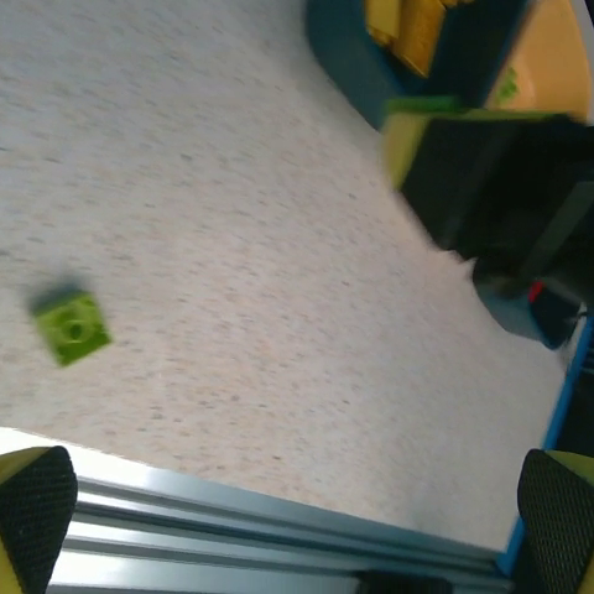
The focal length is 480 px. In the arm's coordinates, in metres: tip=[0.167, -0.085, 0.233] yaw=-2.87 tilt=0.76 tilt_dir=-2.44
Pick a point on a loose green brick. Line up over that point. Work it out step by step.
Loose green brick: at (73, 324)
Spot straight below the gripper: (29, 301)
Gap right in the image ≈ 0.017 m
Gap up in the image ≈ -0.013 m
Image right, in the arm's axes = (cos(yaw), sin(yaw)) = (cos(-2.87), sin(-2.87)) = (-0.963, -0.268)
Image up, in the arm's axes = (-sin(yaw), cos(yaw)) = (0.268, -0.963)
Move = gap right × image right + gap up × image up = 0.017 × (-0.963, -0.268) + (-0.013) × (0.268, -0.963) = (-0.020, 0.008) m
Target = tip + move = (0.167, -0.085) + (-0.020, 0.008) = (0.147, -0.077) m
Distance to move = √((-0.020)² + 0.008²) = 0.022 m
Already lined up (within 0.02 m)? 0.022 ≥ 0.02, so no
